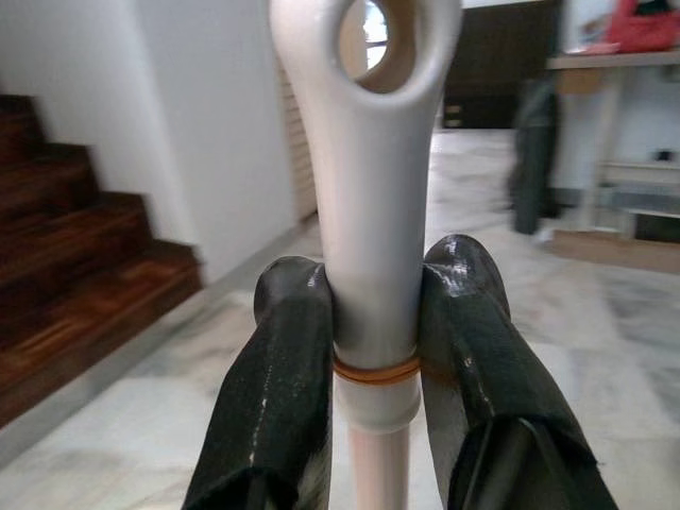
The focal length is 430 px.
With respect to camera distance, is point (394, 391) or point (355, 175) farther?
point (394, 391)

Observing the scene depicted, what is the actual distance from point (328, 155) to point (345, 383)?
50 millimetres

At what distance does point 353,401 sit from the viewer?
99 millimetres

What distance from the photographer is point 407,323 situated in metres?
0.089

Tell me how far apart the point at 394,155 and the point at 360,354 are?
4.1 cm

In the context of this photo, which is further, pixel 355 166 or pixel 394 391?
pixel 394 391

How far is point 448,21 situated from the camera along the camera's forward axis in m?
0.063

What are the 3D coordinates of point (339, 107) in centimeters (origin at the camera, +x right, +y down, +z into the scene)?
(-0.1, -2.2, 6.5)

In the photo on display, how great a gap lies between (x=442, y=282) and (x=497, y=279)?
0.023 metres

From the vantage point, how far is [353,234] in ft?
0.261

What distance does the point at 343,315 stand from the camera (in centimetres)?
8.8

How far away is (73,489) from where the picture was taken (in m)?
0.911

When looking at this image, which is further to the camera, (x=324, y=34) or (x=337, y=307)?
(x=337, y=307)

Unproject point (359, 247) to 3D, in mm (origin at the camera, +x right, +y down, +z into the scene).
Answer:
(3, -1, 80)

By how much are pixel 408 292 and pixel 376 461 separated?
62mm

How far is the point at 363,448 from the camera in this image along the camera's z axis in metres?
0.116

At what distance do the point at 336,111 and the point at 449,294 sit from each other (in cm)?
4.1

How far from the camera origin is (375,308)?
85 millimetres

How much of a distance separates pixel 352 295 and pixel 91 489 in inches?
43.14

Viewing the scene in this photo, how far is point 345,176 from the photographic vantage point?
73mm

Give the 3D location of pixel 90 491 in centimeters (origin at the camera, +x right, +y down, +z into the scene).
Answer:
(-53.0, 50.0, 90.4)
